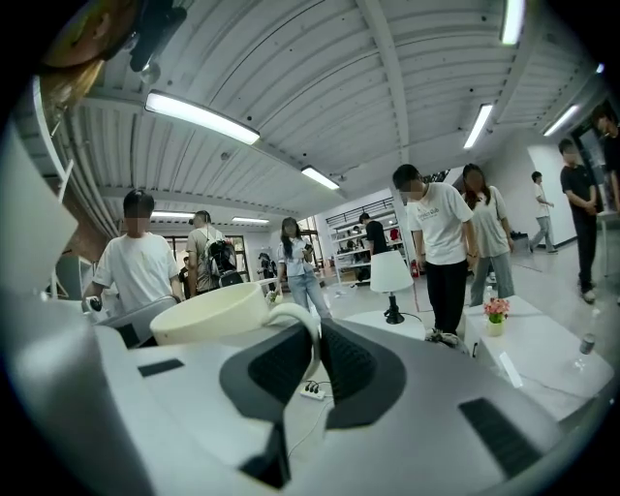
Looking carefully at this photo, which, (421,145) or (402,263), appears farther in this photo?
(421,145)

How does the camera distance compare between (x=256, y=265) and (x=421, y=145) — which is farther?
(x=256, y=265)

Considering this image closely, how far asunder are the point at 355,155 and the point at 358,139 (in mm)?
460

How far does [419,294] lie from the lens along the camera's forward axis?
2.265 m

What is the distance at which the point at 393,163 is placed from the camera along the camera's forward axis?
299.4 centimetres

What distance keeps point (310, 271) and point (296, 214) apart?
12.009 ft

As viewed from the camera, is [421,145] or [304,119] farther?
[421,145]

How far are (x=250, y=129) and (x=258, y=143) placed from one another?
20.95 inches

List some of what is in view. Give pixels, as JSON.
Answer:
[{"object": "cup", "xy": [209, 312]}]

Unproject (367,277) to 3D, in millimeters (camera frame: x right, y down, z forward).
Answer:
(1519, 880, 3916)

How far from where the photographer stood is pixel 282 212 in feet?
15.180

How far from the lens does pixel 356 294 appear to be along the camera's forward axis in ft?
10.298

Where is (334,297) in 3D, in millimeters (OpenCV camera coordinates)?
(492, 1196, 3258)

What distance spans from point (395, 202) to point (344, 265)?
2.227 meters

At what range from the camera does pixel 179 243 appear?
3.675 m

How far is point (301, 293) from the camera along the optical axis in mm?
1718

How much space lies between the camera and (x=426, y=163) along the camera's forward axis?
293.0cm

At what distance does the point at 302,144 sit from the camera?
2.108 m
